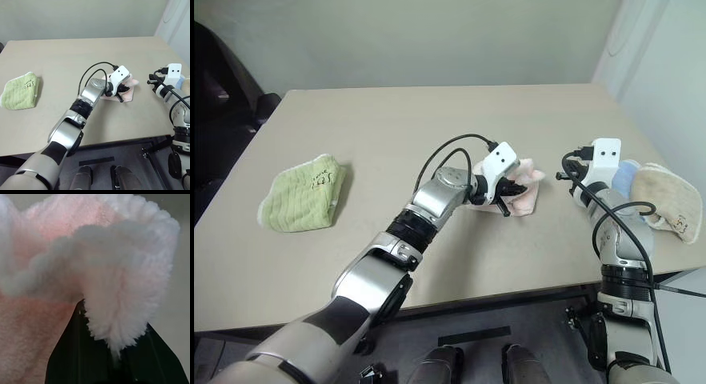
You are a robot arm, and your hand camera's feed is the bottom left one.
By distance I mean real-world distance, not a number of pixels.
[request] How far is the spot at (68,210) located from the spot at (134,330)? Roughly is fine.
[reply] Roughly 2 inches
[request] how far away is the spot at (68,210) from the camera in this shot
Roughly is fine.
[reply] Roughly 4 inches
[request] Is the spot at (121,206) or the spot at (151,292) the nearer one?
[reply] The spot at (151,292)
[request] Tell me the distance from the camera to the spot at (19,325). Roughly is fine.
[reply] Roughly 4 inches
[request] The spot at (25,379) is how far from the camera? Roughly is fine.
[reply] Roughly 3 inches
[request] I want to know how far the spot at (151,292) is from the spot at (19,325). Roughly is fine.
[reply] Roughly 2 inches
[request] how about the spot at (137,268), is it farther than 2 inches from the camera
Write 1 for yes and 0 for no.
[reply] 1
